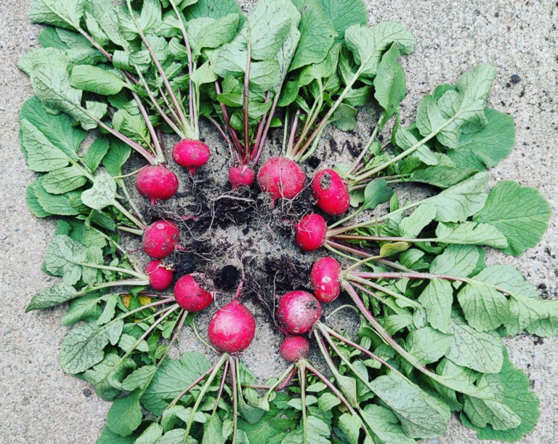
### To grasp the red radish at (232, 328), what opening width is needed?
About 36 mm.

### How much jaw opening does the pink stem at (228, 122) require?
About 3 mm.

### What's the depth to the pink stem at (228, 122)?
About 402 mm.

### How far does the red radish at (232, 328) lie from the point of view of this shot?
About 385 mm.

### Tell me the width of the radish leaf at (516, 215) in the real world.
About 50 mm.

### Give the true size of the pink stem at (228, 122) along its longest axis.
About 56 mm.

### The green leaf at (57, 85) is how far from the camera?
About 392 mm.

